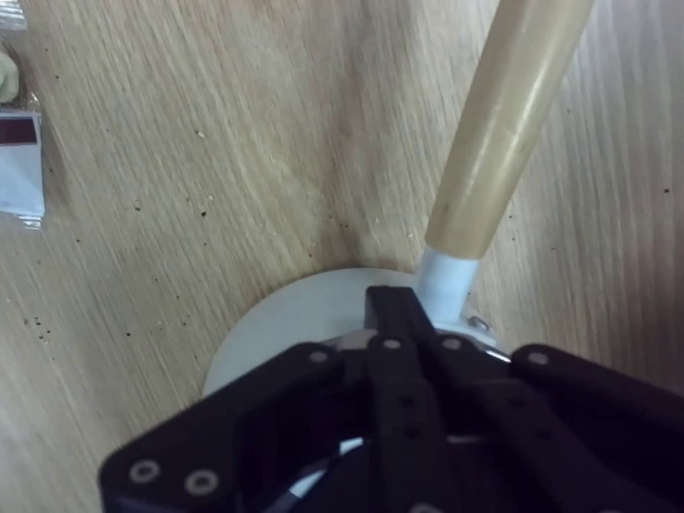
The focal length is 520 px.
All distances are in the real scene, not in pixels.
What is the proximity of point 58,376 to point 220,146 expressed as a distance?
0.150m

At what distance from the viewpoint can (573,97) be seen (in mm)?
249

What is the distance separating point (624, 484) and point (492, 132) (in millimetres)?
99

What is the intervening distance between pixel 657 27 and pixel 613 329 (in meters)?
0.146

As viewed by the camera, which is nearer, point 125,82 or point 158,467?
point 158,467

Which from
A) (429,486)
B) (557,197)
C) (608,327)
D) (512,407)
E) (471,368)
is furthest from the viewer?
(608,327)

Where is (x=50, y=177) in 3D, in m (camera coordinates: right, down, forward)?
(-0.137, -0.037, 0.236)

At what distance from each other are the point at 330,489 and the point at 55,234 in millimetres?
215

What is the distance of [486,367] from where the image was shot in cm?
12.0

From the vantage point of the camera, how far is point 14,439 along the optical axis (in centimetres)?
27.3

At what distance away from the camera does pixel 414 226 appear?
0.852 feet

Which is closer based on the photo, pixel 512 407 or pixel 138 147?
pixel 512 407

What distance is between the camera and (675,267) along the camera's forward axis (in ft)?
0.913

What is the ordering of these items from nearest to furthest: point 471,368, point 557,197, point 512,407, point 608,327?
point 512,407
point 471,368
point 557,197
point 608,327

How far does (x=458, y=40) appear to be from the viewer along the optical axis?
23.6 cm

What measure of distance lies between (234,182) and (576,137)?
6.37 inches

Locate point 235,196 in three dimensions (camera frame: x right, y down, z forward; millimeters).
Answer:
(-51, -29, 247)

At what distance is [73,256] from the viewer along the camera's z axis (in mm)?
247

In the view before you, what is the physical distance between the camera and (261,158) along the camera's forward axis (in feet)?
0.796

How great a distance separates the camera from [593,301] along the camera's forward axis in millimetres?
280

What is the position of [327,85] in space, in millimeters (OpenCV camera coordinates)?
(-7, -77, 236)

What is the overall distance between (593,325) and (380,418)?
0.745 feet

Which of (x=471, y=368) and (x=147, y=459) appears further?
(x=471, y=368)
